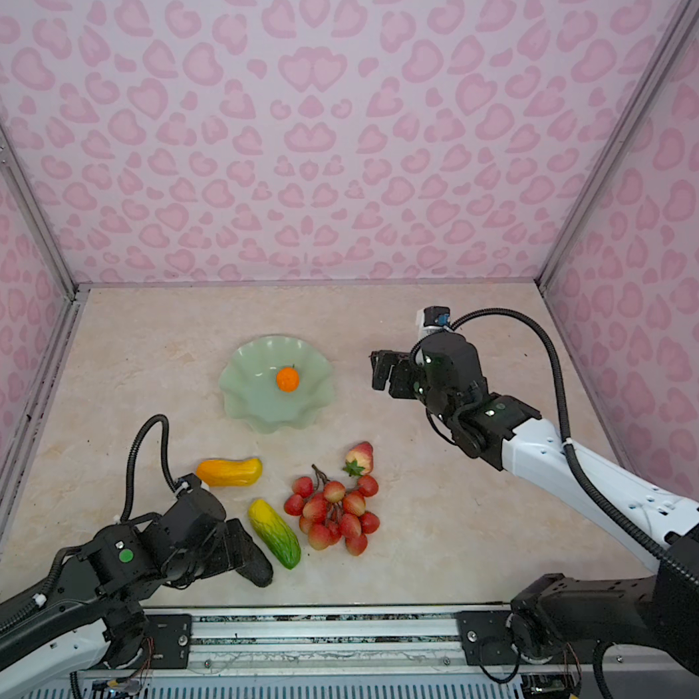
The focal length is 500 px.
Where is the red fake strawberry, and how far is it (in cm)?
(359, 458), 89.0 cm
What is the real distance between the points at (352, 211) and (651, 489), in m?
0.787
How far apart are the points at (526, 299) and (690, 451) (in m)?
0.471
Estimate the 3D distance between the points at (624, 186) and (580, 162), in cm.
9.5
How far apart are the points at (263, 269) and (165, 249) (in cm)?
24.1
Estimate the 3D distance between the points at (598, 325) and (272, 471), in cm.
77.6
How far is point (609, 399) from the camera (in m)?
1.052
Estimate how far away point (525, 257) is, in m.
1.221
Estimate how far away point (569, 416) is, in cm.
56.4
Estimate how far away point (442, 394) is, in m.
0.649
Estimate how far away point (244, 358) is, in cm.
103.7
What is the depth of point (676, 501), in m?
0.456
